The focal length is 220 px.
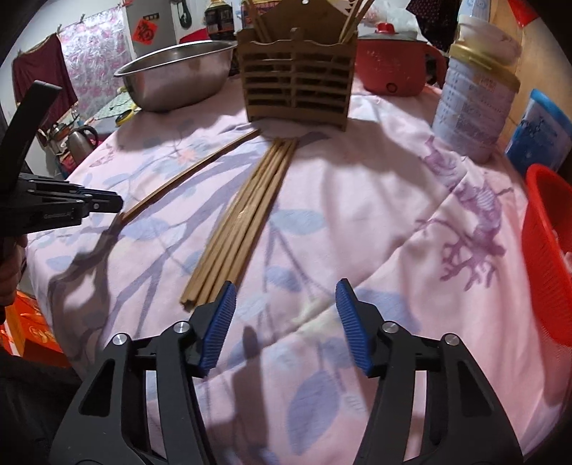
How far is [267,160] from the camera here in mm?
225

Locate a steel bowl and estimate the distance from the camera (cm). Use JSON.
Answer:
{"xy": [179, 75], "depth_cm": 27.4}

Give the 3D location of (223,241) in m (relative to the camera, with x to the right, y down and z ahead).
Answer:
(-0.048, 0.010, 0.165)

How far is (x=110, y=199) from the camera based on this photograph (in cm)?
16.4

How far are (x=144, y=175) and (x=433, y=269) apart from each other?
0.321m

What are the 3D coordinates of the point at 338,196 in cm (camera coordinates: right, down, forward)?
(4.6, -2.9, 19.4)

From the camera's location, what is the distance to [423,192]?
19.7 cm

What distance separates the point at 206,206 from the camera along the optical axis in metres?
0.192

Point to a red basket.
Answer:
(551,268)

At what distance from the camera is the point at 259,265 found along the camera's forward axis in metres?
0.156

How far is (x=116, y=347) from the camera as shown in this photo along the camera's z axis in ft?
0.174

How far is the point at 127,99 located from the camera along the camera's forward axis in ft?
4.341

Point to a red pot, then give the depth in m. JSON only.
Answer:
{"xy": [393, 68], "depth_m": 0.296}

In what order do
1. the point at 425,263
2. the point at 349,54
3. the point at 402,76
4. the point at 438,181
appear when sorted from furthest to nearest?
the point at 402,76 > the point at 438,181 > the point at 349,54 > the point at 425,263

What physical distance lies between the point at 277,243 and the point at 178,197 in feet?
0.376

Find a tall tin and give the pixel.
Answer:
[476, 107]

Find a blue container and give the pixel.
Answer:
[543,132]

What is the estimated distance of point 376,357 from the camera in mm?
62

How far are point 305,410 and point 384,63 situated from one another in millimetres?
492

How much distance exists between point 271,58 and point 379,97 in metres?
0.257

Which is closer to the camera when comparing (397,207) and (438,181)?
(397,207)

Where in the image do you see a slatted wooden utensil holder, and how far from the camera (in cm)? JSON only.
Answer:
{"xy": [297, 82], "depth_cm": 22.9}

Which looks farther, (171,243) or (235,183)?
(235,183)
